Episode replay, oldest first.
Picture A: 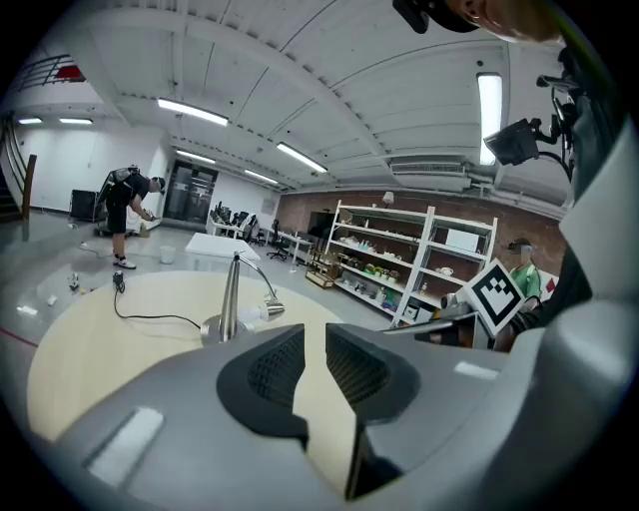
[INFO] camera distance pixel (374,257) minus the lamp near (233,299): 9.6 feet
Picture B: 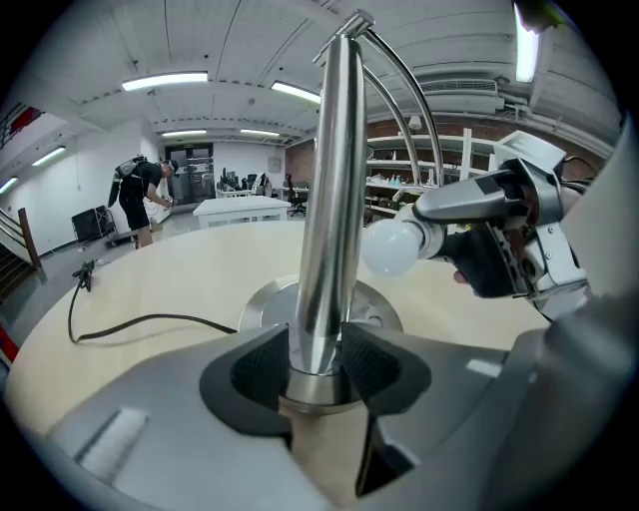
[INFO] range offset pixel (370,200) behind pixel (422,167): 3.3 feet
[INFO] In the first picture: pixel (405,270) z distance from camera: 8.9 feet
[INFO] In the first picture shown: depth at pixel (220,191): 15.3 feet
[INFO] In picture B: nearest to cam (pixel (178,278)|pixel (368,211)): Pixel (178,278)
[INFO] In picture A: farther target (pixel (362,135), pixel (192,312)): Pixel (362,135)
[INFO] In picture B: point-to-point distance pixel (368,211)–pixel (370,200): 0.7 feet
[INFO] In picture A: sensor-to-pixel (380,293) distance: 8.5 feet
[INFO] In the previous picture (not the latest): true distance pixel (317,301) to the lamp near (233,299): 7.4 feet
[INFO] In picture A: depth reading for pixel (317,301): 8.1 feet
